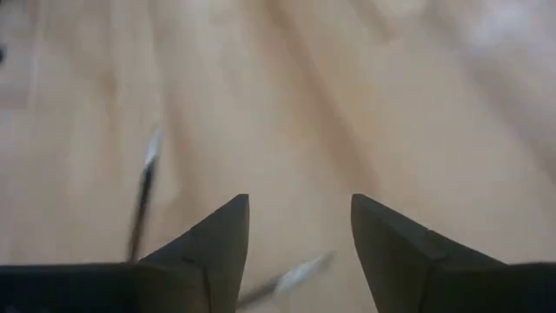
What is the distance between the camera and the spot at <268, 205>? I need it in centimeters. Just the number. 20.3
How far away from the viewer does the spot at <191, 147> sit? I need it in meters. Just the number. 0.232
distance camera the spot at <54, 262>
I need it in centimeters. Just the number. 20.6
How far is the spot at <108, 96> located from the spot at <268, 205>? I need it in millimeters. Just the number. 194
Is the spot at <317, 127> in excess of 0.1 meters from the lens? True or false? true
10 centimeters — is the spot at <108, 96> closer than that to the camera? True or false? false
